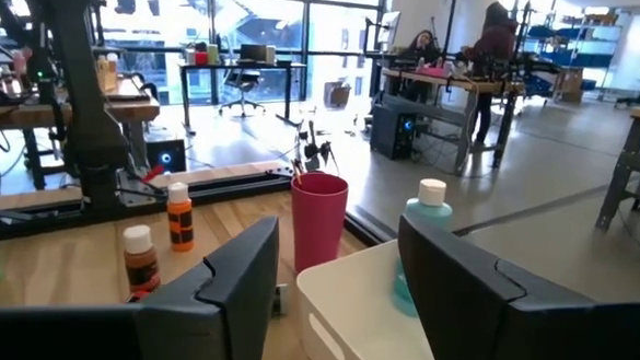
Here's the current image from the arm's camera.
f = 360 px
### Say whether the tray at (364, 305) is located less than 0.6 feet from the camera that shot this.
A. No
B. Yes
A.

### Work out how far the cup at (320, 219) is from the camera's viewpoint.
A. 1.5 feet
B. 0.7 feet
A.

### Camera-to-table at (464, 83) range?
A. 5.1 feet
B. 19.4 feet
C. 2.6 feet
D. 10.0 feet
D.

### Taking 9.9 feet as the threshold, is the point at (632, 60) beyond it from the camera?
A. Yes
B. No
A.

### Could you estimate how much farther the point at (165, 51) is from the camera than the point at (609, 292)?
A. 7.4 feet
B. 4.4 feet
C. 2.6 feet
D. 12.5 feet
A.

